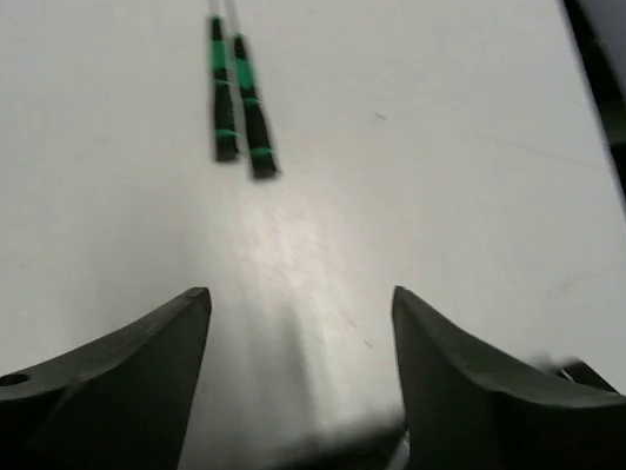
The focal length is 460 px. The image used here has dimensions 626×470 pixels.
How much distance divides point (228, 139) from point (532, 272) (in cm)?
22.1

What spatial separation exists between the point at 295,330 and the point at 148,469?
0.621 ft

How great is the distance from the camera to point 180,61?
306mm

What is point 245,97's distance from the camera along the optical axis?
0.30 metres

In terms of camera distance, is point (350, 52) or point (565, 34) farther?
point (565, 34)

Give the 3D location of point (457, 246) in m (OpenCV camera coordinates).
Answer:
(0.097, 0.008, 0.309)

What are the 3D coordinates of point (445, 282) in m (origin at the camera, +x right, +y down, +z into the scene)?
(0.088, 0.031, 0.304)

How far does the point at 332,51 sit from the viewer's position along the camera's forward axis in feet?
1.06

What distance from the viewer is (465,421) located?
7.7 cm

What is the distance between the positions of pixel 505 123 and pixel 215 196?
0.21 metres

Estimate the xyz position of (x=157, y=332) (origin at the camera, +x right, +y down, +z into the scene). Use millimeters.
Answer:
(-35, 22, 103)

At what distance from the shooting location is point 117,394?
8.2 cm

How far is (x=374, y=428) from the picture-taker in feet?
0.92

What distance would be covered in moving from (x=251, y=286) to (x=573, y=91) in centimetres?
27.8

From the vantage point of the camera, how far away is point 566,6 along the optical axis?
1.231 feet

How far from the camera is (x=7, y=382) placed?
0.07 meters

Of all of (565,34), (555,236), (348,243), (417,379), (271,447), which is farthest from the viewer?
(565,34)

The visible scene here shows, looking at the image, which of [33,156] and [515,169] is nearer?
[33,156]

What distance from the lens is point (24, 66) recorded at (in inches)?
11.49

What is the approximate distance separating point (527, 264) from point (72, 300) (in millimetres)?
294

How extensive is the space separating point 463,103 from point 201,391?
261mm

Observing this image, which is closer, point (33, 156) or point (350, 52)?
point (33, 156)

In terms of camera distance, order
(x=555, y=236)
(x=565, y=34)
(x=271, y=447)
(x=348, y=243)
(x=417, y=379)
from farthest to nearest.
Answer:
(x=565, y=34) > (x=555, y=236) > (x=348, y=243) > (x=271, y=447) > (x=417, y=379)
